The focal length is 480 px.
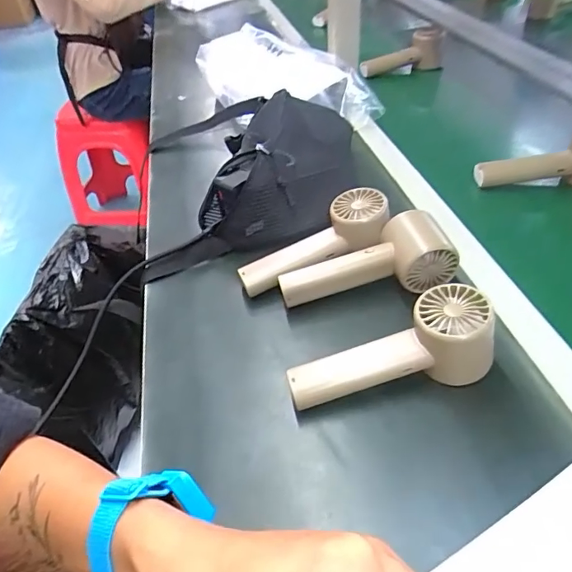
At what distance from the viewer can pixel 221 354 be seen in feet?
1.367

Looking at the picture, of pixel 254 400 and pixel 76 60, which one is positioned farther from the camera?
pixel 76 60

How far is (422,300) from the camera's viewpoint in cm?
36.1

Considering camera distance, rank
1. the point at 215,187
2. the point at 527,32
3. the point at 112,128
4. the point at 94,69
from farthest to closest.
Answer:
the point at 112,128 > the point at 94,69 > the point at 527,32 > the point at 215,187

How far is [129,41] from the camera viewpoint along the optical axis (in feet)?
4.228

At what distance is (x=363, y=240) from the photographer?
1.487ft

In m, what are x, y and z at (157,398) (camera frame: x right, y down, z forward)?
(-0.104, 0.091, 0.384)

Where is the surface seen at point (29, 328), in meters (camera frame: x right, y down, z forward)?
(-0.360, 0.059, 0.666)

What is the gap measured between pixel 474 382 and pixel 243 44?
680 millimetres

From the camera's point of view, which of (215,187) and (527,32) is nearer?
(215,187)

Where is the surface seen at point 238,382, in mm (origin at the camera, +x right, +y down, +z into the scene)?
(-39, 80, 394)

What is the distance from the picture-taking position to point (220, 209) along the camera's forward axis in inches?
20.20

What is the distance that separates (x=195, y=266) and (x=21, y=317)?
313mm

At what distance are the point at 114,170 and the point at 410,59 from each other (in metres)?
1.360

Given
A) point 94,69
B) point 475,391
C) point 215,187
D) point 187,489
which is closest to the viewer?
point 187,489

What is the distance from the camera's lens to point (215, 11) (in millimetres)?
1301

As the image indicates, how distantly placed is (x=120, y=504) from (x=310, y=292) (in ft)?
0.845

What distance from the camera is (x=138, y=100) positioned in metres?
1.436

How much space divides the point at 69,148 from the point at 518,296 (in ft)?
4.874

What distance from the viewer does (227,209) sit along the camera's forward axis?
1.660ft

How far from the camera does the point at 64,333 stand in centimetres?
71.4

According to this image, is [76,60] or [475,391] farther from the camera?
[76,60]

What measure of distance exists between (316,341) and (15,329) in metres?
0.464
